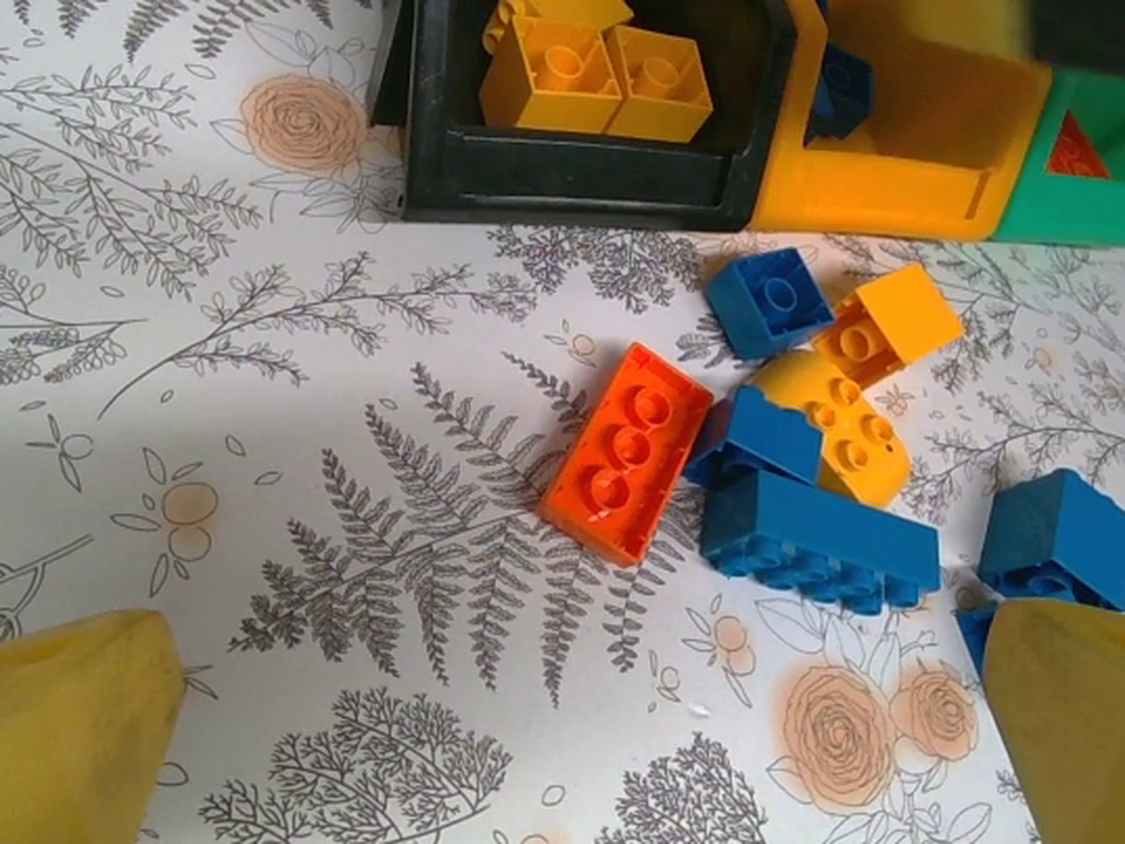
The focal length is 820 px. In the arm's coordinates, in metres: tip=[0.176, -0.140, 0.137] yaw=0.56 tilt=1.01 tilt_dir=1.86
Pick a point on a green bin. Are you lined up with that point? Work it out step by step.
Green bin: at (1103, 218)
Where the gripper would land if lowered straight down: (377, 719)
Gap right in the picture ≈ 0.287 m
Gap up in the picture ≈ 0.202 m
Picture right, in the arm's axes = (cos(yaw), sin(yaw)) = (cos(0.56), sin(0.56)) = (0.847, 0.531)
Picture up, in the arm's axes = (-sin(yaw), cos(yaw)) = (-0.531, 0.847)
Move = gap right × picture right + gap up × picture up = 0.287 × (0.847, 0.531) + 0.202 × (-0.531, 0.847) = (0.136, 0.323) m
Goal = tip + move = (0.176, -0.140) + (0.136, 0.323) = (0.312, 0.183) m
Distance to move = √(0.136² + 0.323²) = 0.350 m
Lined up (within 0.02 m)? 0.350 ≥ 0.02, so no
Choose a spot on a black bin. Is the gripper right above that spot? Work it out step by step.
Black bin: at (580, 186)
Where the gripper would land if lowered straight down: (377, 719)
Gap right in the picture ≈ 0.040 m
Gap up in the picture ≈ 0.148 m
Picture right, in the arm's axes = (cos(yaw), sin(yaw)) = (cos(0.56), sin(0.56)) = (0.847, 0.531)
Picture up, in the arm's axes = (-sin(yaw), cos(yaw)) = (-0.531, 0.847)
Move = gap right × picture right + gap up × picture up = 0.040 × (0.847, 0.531) + 0.148 × (-0.531, 0.847) = (-0.045, 0.147) m
Goal = tip + move = (0.176, -0.140) + (-0.045, 0.147) = (0.131, 0.007) m
Distance to move = √((-0.045)² + 0.147²) = 0.154 m
Lined up (within 0.02 m)? 0.154 ≥ 0.02, so no
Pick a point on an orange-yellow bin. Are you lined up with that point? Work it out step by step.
Orange-yellow bin: at (893, 186)
Where the gripper would land if lowered straight down: (377, 719)
Gap right in the picture ≈ 0.164 m
Gap up in the picture ≈ 0.181 m
Picture right, in the arm's axes = (cos(yaw), sin(yaw)) = (cos(0.56), sin(0.56)) = (0.847, 0.531)
Picture up, in the arm's axes = (-sin(yaw), cos(yaw)) = (-0.531, 0.847)
Move = gap right × picture right + gap up × picture up = 0.164 × (0.847, 0.531) + 0.181 × (-0.531, 0.847) = (0.043, 0.240) m
Goal = tip + move = (0.176, -0.140) + (0.043, 0.240) = (0.219, 0.100) m
Distance to move = √(0.043² + 0.240²) = 0.244 m
Lined up (within 0.02 m)? 0.244 ≥ 0.02, so no
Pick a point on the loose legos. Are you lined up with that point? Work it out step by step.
Loose legos: at (810, 448)
Where the gripper would land if lowered straight down: (377, 719)
Gap right in the picture ≈ 0.116 m
Gap up in the picture ≈ 0.075 m
Picture right, in the arm's axes = (cos(yaw), sin(yaw)) = (cos(0.56), sin(0.56)) = (0.847, 0.531)
Picture up, in the arm's axes = (-sin(yaw), cos(yaw)) = (-0.531, 0.847)
Move = gap right × picture right + gap up × picture up = 0.116 × (0.847, 0.531) + 0.075 × (-0.531, 0.847) = (0.058, 0.125) m
Goal = tip + move = (0.176, -0.140) + (0.058, 0.125) = (0.234, -0.015) m
Distance to move = √(0.058² + 0.125²) = 0.138 m
Lined up (within 0.02 m)? 0.138 ≥ 0.02, so no
